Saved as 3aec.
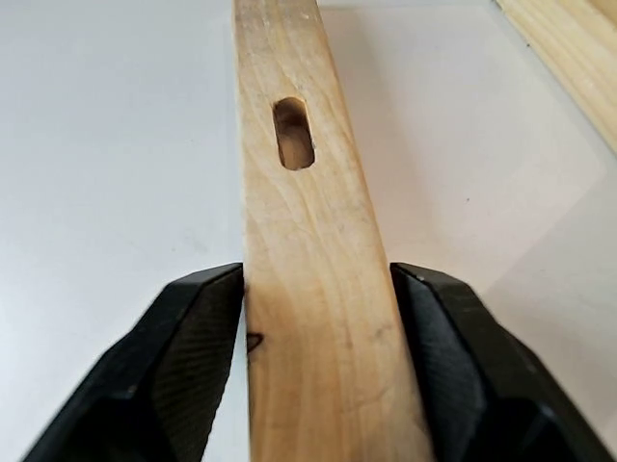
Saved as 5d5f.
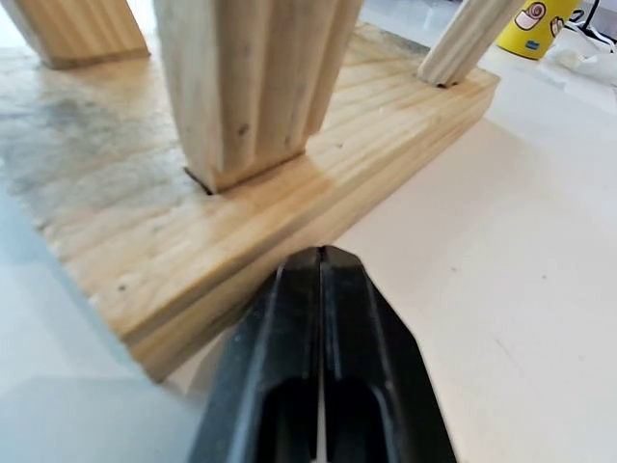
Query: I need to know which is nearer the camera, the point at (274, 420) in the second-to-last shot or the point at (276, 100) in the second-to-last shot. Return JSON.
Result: {"estimate": "point at (274, 420) in the second-to-last shot"}
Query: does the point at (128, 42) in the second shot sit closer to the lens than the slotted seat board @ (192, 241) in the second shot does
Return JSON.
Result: {"estimate": false}
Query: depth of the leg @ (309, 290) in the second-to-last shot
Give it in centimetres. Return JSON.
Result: {"estimate_cm": 8.1}
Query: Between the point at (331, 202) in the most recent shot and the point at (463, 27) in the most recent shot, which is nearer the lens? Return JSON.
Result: {"estimate": "point at (331, 202) in the most recent shot"}
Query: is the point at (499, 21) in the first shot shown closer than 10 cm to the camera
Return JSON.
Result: {"estimate": false}
